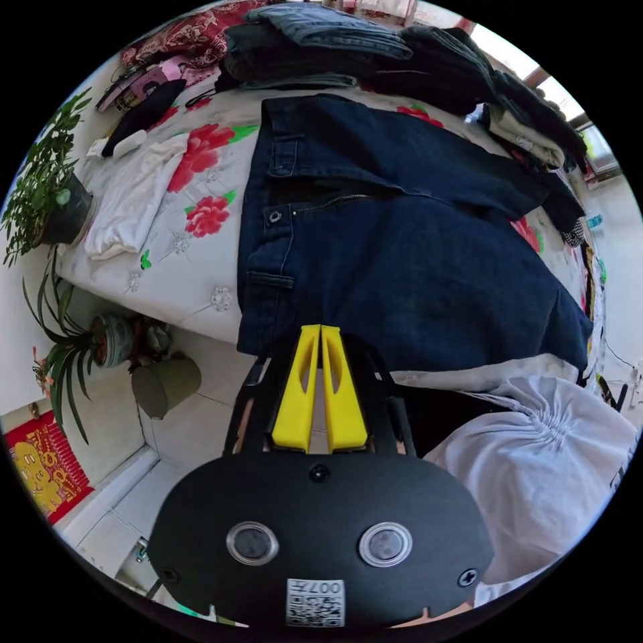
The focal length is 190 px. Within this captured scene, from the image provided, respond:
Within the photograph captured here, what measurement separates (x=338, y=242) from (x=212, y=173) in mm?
336

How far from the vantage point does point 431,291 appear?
10.51 inches

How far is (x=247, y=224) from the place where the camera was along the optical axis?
27.4cm

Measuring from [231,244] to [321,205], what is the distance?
0.549ft

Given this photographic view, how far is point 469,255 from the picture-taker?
0.262m

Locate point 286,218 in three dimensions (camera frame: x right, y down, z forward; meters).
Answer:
(-0.063, -0.169, 0.265)

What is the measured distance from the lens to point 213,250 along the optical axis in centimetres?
28.5

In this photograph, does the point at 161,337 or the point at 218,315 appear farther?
the point at 161,337

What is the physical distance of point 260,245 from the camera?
0.273 m

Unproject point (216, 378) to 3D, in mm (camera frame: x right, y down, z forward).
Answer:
(-842, 400, 1263)

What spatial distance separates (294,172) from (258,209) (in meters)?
0.090

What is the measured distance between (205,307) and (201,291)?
1.15 inches

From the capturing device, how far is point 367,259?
10.51 inches

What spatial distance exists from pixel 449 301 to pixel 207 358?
151.3cm

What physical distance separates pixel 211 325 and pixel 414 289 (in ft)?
1.136

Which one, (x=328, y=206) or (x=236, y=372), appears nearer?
(x=328, y=206)

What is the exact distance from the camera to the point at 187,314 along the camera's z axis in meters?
0.294

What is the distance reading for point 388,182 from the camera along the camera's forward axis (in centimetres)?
24.8

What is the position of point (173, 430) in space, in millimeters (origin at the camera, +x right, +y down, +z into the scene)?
(-1387, 947, 1204)

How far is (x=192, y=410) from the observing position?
122.7 centimetres

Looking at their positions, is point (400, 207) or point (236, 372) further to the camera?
point (236, 372)
